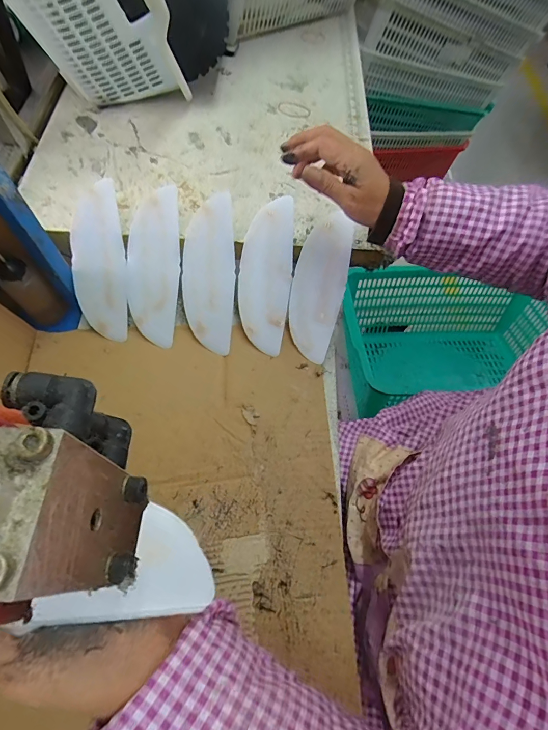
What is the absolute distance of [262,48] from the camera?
75.9cm

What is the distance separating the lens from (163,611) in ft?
0.74

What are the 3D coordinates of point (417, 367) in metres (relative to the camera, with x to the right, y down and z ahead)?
(0.419, 0.007, 1.107)

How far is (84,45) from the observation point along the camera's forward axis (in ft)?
1.77

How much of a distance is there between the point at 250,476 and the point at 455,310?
92.9 centimetres

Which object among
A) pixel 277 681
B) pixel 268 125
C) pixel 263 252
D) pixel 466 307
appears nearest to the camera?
pixel 277 681

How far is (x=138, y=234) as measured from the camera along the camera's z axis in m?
0.53

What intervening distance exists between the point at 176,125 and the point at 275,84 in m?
0.23

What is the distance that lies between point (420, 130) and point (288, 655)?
1.63 m

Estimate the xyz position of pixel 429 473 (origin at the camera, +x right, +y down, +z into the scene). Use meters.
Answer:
(0.146, 0.102, 0.357)

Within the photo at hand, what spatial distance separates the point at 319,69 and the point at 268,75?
4.44 inches

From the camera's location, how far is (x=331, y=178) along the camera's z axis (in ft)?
1.29

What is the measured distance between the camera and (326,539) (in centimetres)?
42.0

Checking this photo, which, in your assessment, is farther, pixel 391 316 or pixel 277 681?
pixel 391 316

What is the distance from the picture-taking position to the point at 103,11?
0.50m

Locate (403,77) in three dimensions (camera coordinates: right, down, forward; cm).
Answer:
(43.0, -95.6, 125.8)

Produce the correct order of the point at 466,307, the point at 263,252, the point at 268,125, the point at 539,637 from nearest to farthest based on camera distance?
the point at 539,637 → the point at 263,252 → the point at 268,125 → the point at 466,307

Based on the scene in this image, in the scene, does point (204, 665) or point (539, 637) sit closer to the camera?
point (539, 637)

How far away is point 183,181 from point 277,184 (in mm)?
145

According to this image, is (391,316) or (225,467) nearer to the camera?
(225,467)

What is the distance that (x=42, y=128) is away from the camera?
625 millimetres

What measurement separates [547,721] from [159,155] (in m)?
0.74

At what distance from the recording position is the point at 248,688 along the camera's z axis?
223 millimetres
